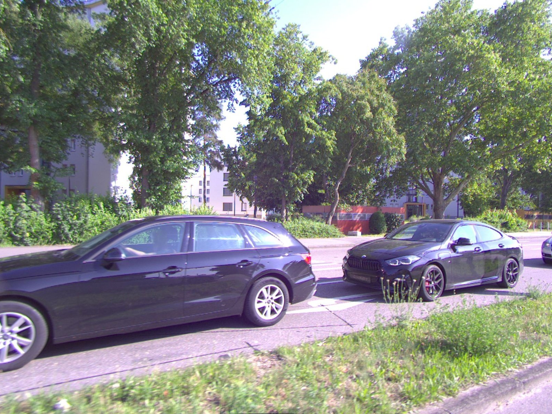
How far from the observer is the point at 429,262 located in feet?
20.0

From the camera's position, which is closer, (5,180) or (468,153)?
(468,153)

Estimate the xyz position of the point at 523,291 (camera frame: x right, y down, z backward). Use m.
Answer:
(4.29, 1.41, -5.96)

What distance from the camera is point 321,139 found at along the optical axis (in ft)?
63.5

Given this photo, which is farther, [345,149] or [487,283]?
[345,149]

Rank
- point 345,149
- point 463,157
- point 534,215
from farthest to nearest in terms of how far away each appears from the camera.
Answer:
point 534,215 → point 463,157 → point 345,149

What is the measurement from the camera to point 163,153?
17091mm

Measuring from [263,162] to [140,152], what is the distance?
799 centimetres

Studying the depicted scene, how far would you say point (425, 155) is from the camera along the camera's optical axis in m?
28.6

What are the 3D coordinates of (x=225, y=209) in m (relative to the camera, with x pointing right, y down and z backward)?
(-10.24, 0.53, -68.32)

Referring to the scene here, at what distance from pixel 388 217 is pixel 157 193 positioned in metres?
18.5

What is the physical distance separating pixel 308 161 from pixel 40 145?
1403 cm

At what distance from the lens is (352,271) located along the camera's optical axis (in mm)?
6450

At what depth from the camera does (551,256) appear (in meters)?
11.6

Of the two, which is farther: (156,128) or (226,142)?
(226,142)

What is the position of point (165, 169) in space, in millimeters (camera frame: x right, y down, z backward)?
(-5825, -1871, -17681)

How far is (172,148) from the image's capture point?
1736 centimetres

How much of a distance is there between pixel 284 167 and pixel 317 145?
2.66m

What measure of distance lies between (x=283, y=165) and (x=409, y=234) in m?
14.1

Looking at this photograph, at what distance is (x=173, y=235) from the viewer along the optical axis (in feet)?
13.5

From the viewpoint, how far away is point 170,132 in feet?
56.6

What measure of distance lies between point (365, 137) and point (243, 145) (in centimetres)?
2557

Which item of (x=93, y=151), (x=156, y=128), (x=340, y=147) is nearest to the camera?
(x=156, y=128)
